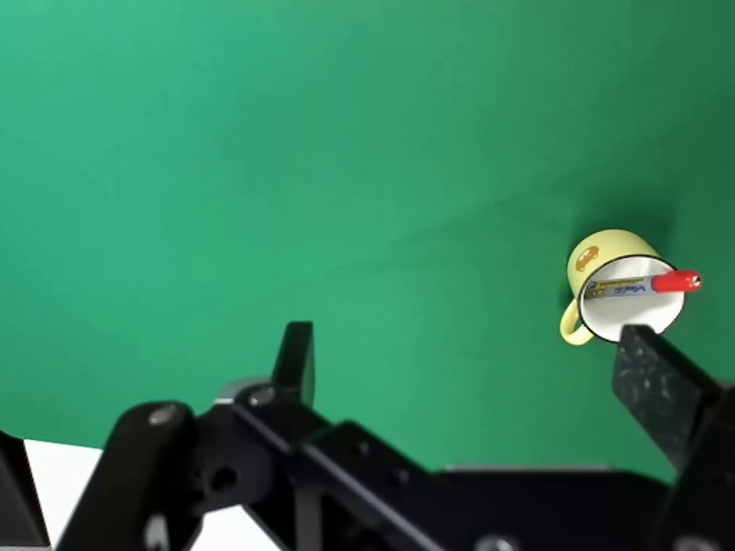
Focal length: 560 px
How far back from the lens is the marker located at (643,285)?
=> Roughly 21.1in from the viewpoint.
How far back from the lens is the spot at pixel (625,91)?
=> Roughly 21.1in from the viewpoint.
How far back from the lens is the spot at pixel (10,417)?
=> Roughly 32.5in from the viewpoint.
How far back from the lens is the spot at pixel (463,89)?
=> Roughly 21.8in from the viewpoint.
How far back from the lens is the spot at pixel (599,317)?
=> Roughly 22.3in from the viewpoint.
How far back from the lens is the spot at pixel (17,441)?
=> Roughly 52.4in from the viewpoint.
